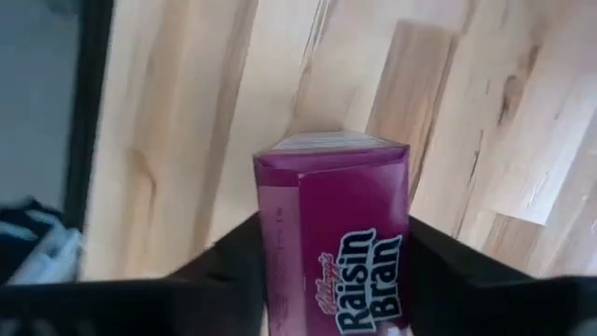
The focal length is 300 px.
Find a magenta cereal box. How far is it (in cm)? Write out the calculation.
Position in the image: (333, 232)
Endpoints: (262, 233), (407, 233)
Size in pixels = 407 - 262 = 145 px
Real size ≈ 3.7 cm
Distance from the camera = focal length × real size / size in pixels = 300 × 3.7 / 145 = 7.7 cm
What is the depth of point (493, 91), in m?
0.19
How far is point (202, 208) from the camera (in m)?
0.22
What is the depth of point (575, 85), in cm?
18.5
